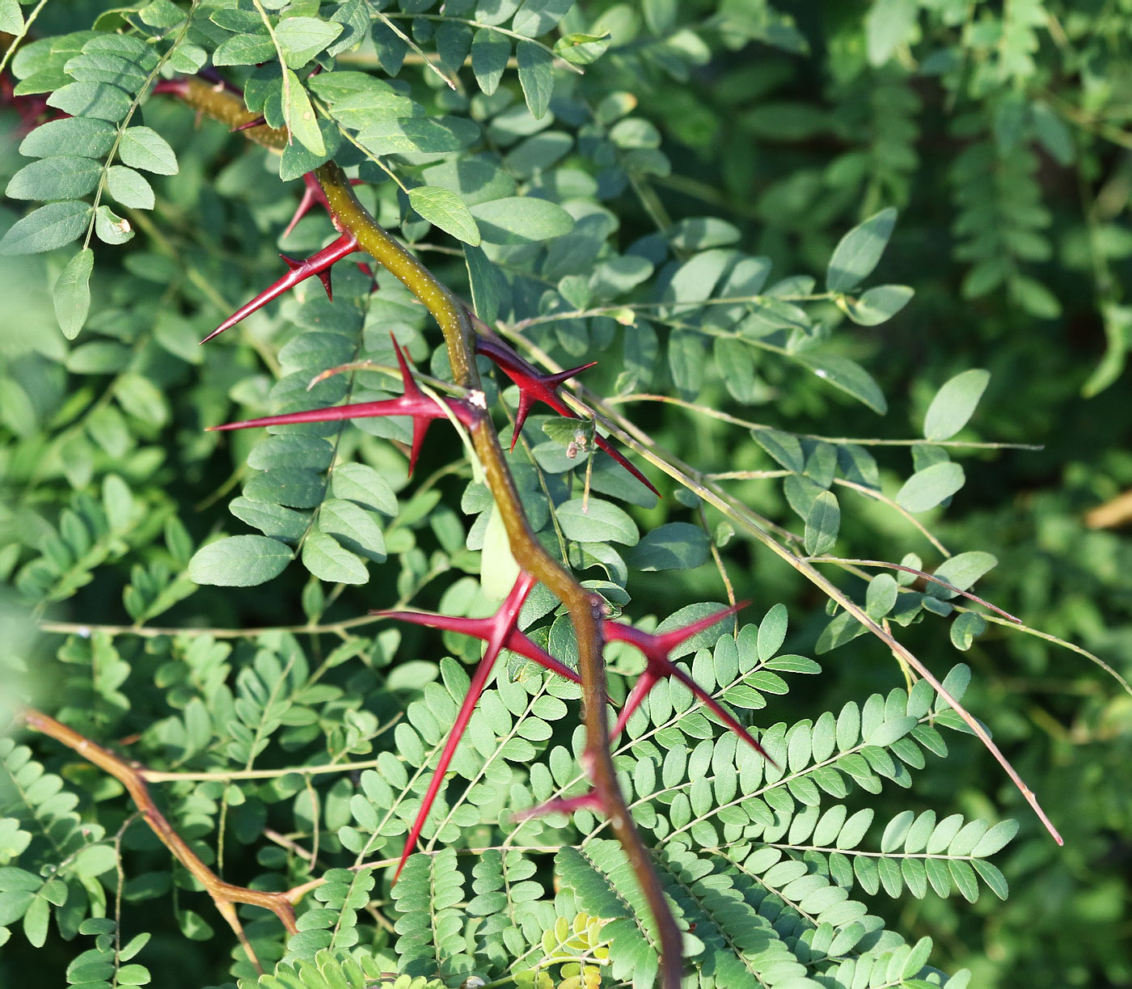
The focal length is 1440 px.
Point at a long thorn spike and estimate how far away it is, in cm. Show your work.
Location: (447, 754)
Edges: (393, 881), (490, 652)
Apparent size = √((490 - 393)² + (881 - 652)²) = 249 px
Real size ≈ 5.5 cm
Distance = focal length · real size / apparent size = 1440 · 5.5 / 249 = 31.8 cm
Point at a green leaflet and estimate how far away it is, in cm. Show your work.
Location: (239, 561)
Edges: (189, 567), (291, 555)
Apparent size = √((291 - 189)² + (567 - 555)²) = 103 px
Real size ≈ 2.8 cm
Distance = focal length · real size / apparent size = 1440 · 2.8 / 103 = 39.1 cm
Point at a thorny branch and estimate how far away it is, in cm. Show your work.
Location: (503, 500)
Edges: (217, 86), (679, 982)
Apparent size = √((679 - 217)² + (982 - 86)²) = 1008 px
Real size ≈ 22.3 cm
Distance = focal length · real size / apparent size = 1440 · 22.3 / 1008 = 31.9 cm
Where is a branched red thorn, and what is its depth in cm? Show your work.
Location: (497, 642)
Edges: (393, 879), (522, 572)
Apparent size = √((522 - 393)² + (879 - 572)²) = 333 px
Real size ≈ 7.4 cm
Distance = focal length · real size / apparent size = 1440 · 7.4 / 333 = 32.0 cm
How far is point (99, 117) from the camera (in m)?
0.386
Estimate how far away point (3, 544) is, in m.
0.544
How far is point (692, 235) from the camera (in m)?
0.535
